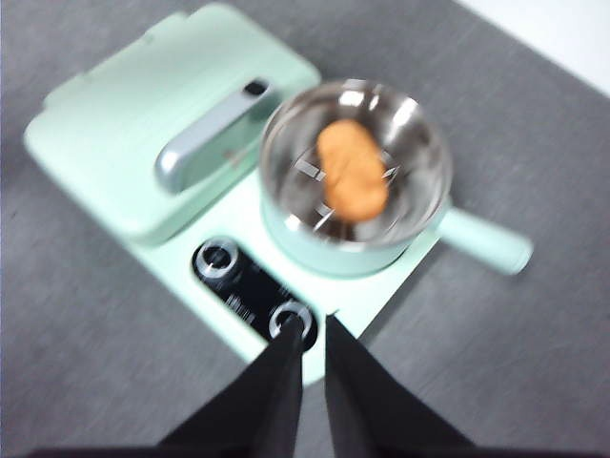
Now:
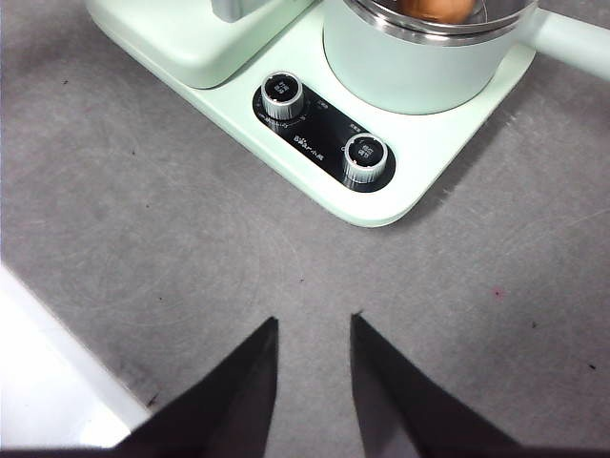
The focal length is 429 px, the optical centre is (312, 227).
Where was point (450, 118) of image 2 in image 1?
[370, 283]
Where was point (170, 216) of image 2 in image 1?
[105, 359]
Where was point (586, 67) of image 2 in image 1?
[485, 255]
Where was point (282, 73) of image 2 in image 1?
[219, 240]
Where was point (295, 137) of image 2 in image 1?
[230, 296]
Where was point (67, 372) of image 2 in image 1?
out of view
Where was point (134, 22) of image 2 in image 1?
[82, 187]
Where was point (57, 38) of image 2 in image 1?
[11, 166]
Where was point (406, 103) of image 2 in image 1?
[330, 272]
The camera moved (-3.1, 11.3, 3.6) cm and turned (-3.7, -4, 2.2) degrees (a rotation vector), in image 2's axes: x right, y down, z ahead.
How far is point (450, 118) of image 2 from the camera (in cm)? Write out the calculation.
In image 1: (370, 283)
Lens distortion: small
With the camera's turn undone = (370, 283) rotated by (3.7, 4, -2.2) degrees = (402, 253)
Shift in y = 253 - 118 = 135 px
Pixels from centre = 253 - 227 = 26 px
Depth = (focal length * move down - pixels from centre * move ahead) / shift = (429 * 11.3 - 26 * 3.6) / 135 = (4847.7 - 93.6) / 135 = 4754.1 / 135 = 35.2 cm
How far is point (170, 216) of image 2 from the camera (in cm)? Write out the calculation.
In image 1: (105, 359)
Lens distortion: small
With the camera's turn undone = (105, 359) rotated by (3.7, 4, -2.2) degrees = (148, 333)
Shift in y = 333 - 216 = 117 px
Pixels from centre = 333 - 227 = 106 px
Depth = (focal length * move down - pixels from centre * move ahead) / shift = (429 * 11.3 - 106 * 3.6) / 117 = (4847.7 - 381.6) / 117 = 4466.1 / 117 = 38.2 cm
